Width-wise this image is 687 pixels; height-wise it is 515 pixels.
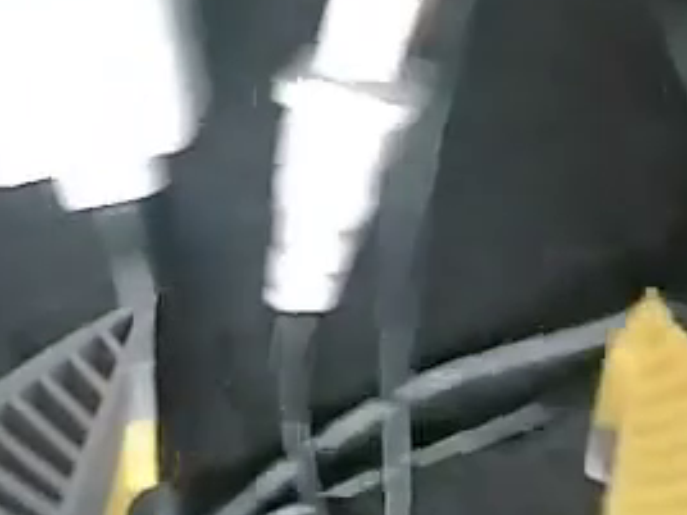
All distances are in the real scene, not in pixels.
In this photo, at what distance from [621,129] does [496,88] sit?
0.019 m

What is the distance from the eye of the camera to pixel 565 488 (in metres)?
0.204

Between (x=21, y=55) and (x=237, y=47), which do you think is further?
(x=237, y=47)

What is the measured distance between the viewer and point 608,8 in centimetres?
16.6

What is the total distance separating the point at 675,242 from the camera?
183 mm

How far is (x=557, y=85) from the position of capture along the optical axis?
17.1 centimetres

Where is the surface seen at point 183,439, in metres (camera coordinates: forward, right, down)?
(0.199, -0.027, 0.031)

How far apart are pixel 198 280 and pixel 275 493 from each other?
4.2cm

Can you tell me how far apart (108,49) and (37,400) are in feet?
0.183

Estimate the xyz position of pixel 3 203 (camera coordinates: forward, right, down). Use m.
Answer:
(0.178, -0.053, -0.008)

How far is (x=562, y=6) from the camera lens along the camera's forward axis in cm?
16.6

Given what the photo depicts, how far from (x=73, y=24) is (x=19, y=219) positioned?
46 millimetres

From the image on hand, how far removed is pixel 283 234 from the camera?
0.564 ft

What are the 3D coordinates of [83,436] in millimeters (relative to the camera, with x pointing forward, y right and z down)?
(105, -23, 16)

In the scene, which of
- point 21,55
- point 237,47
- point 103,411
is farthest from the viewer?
point 237,47

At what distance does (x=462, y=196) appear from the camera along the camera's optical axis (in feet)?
0.586

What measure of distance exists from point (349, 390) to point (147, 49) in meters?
0.072

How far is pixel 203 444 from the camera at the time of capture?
19.9 centimetres

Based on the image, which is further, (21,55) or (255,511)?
(255,511)

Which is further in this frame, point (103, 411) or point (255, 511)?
point (255, 511)

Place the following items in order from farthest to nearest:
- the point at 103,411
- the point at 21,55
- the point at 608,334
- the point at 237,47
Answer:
the point at 608,334 → the point at 237,47 → the point at 21,55 → the point at 103,411

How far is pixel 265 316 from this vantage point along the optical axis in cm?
18.8

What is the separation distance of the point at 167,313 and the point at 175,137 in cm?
4.0
